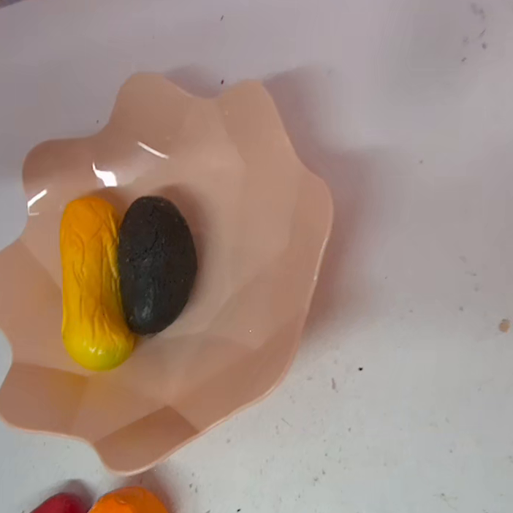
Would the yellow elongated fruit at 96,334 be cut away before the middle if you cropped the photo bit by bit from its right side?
no

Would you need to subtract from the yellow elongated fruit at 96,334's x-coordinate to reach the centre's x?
no

